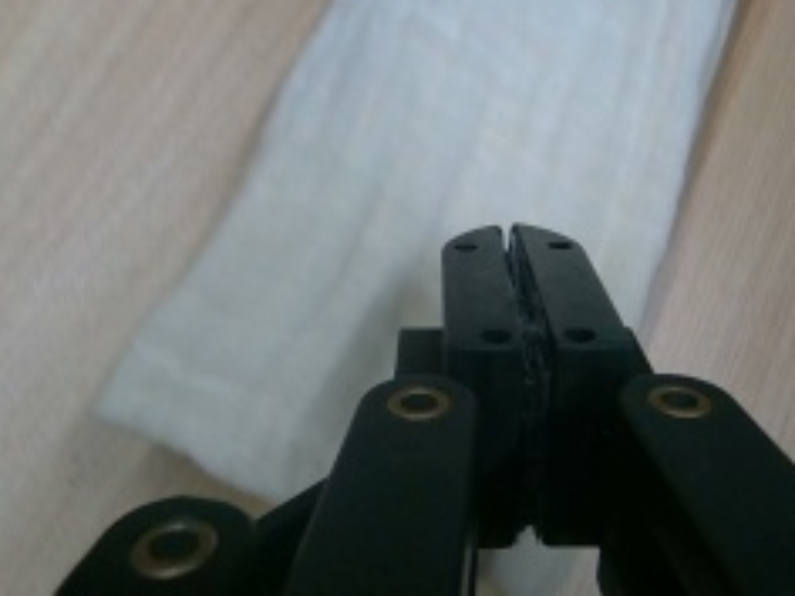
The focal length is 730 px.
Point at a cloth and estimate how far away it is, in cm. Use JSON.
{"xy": [493, 95], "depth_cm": 14.4}
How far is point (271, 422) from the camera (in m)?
0.118
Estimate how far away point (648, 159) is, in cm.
14.6
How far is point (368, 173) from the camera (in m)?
0.134
